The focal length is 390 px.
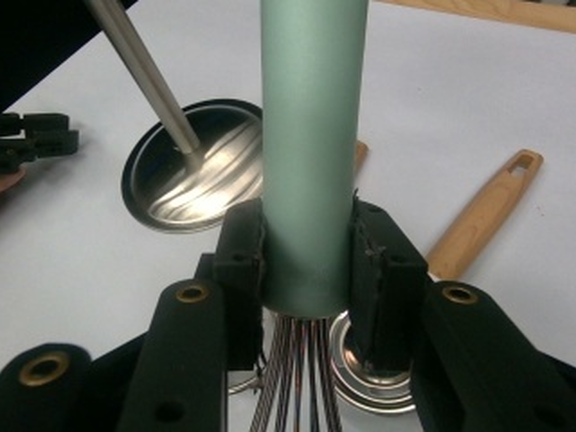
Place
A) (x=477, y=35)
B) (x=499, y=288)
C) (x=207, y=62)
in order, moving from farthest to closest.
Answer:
1. (x=207, y=62)
2. (x=477, y=35)
3. (x=499, y=288)

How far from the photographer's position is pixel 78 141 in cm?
39.5

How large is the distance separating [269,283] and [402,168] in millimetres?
225

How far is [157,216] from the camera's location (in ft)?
1.037

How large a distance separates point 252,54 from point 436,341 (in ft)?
1.301

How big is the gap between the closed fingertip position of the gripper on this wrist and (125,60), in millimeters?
202

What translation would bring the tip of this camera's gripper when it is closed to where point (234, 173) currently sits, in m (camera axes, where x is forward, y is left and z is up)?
(0.211, 0.046, 0.041)

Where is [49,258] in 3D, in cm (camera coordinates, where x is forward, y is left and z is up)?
(31.9, 20.3, -3.6)

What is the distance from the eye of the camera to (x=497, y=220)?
9.64 inches

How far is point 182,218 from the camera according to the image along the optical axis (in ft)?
1.017

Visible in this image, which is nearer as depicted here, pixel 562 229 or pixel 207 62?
pixel 562 229

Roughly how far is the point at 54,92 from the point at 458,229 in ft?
1.531

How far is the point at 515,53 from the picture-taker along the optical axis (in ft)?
1.100

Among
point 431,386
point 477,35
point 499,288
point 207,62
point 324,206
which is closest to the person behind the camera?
point 431,386

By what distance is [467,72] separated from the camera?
33.4 cm

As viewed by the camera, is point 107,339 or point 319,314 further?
point 107,339

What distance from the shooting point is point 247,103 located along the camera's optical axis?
0.366 metres

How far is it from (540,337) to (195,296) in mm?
220

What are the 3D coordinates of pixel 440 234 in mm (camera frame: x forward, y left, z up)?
(263, -99, -13)

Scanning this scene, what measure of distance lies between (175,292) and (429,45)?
1.203 ft

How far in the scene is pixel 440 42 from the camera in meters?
0.361

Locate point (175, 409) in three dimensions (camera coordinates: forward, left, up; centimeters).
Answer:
(4.8, 1.4, -2.4)

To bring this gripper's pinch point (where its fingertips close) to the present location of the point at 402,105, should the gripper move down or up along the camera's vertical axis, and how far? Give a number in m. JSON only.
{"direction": "up", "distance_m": 0.098}

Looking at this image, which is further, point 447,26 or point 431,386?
point 447,26

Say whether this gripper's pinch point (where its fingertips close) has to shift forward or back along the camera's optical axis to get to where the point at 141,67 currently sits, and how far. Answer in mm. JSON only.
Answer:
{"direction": "forward", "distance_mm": 138}

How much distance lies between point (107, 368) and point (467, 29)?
1.329 feet

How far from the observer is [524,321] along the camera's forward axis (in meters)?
0.226
